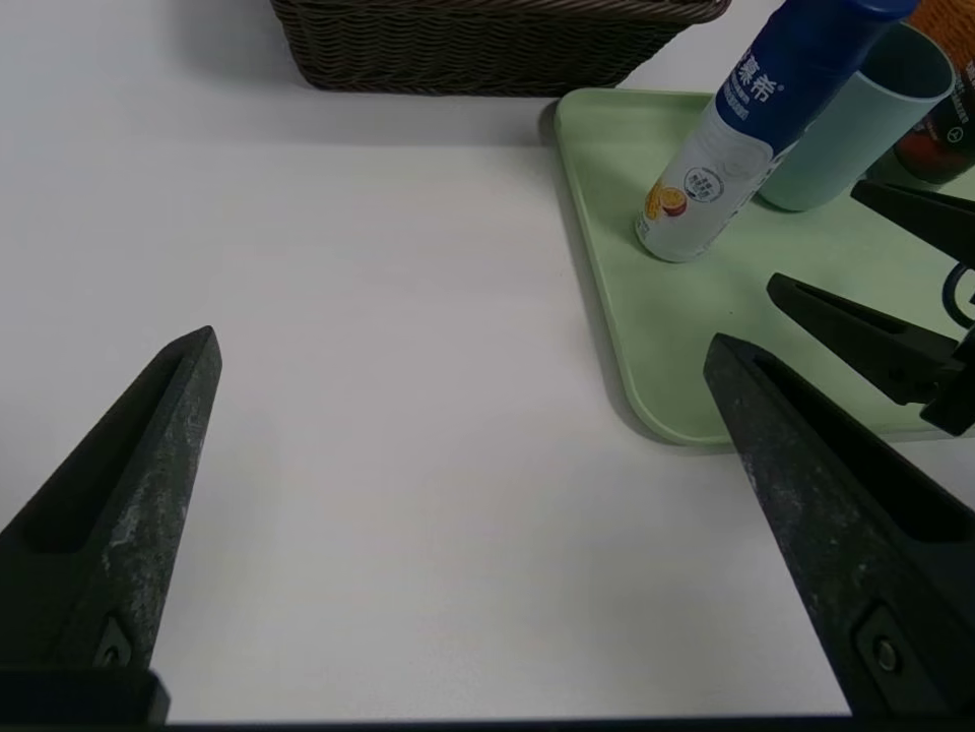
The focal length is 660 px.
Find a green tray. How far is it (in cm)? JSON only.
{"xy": [672, 303], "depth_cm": 40.1}
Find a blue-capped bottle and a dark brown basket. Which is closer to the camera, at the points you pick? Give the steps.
Blue-capped bottle: pixel (803, 57), depth ≈ 28.8 cm
Dark brown basket: pixel (414, 47), depth ≈ 40.7 cm
Compare the depths: 28.8 < 40.7
Closer to the camera: blue-capped bottle
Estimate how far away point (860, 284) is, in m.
0.430
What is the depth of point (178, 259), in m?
0.371
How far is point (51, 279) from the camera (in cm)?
35.4
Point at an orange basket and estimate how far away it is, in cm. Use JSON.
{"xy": [957, 32], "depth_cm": 47.7}
